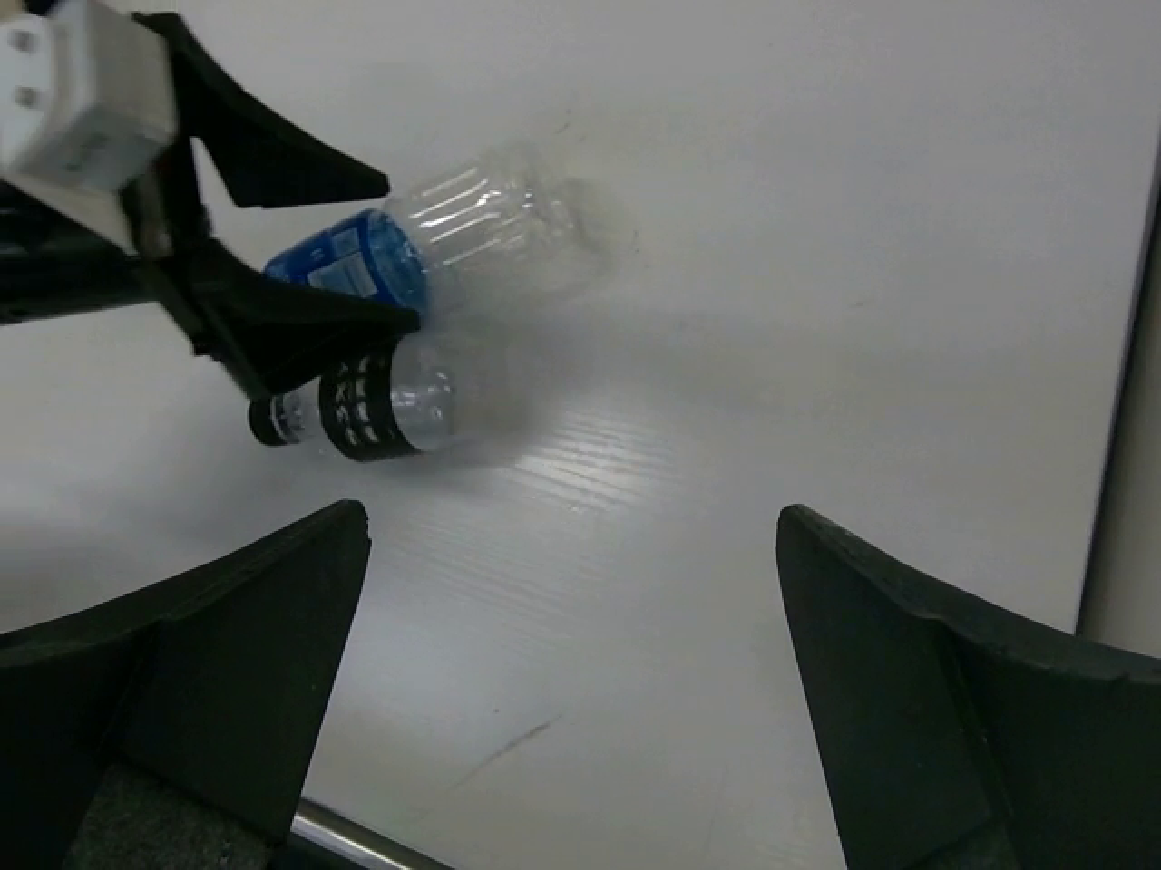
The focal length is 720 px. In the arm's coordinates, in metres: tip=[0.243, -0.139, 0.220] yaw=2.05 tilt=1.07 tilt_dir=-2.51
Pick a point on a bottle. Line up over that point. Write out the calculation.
Bottle: pixel (481, 240)
Spot straight below the gripper: (702, 542)
Offset right in the image ≈ -0.123 m
Offset up in the image ≈ 0.174 m
Image right, in the arm's axes = (cos(yaw), sin(yaw)) = (cos(2.05), sin(2.05)) = (-0.461, 0.887)
Image up, in the arm's axes = (-sin(yaw), cos(yaw)) = (-0.887, -0.461)
Move = offset right * image right + offset up * image up = -0.123 * (-0.461, 0.887) + 0.174 * (-0.887, -0.461) = (-0.098, -0.189) m
New position = tip + move = (0.243, -0.139) + (-0.098, -0.189) = (0.145, -0.328) m
Distance to move = sqrt((-0.098)^2 + (-0.189)^2) = 0.213 m
Lined up before the move (within 0.02 m)? 0.213 >= 0.02, so no
